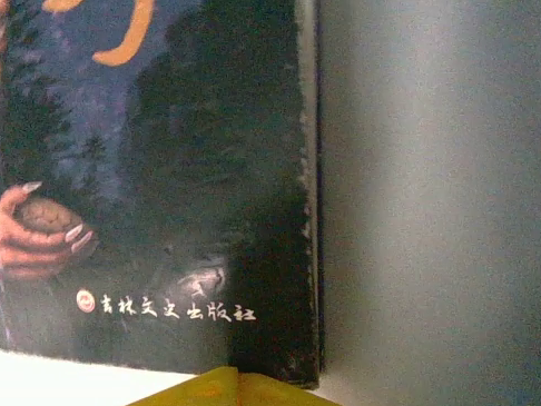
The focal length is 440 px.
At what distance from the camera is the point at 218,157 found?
0.09 metres

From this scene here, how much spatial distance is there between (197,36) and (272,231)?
3.9 centimetres

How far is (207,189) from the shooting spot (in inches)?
3.42

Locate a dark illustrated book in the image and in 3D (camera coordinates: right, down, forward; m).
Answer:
(159, 176), at (-0.023, -0.005, 0.089)

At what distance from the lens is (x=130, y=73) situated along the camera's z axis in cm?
8.7

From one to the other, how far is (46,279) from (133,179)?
3.6 cm

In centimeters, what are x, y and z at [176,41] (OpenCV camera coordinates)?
(-1.8, -3.0, 8.3)

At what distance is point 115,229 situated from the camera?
9.4cm

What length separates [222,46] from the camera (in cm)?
8.1

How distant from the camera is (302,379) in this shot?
9.1cm

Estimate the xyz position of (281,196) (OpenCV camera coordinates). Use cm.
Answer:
(0.2, -0.1, 8.4)

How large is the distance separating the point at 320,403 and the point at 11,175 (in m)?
0.08

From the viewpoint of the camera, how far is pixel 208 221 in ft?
0.29

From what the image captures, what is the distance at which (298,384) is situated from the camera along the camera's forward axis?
0.09 m
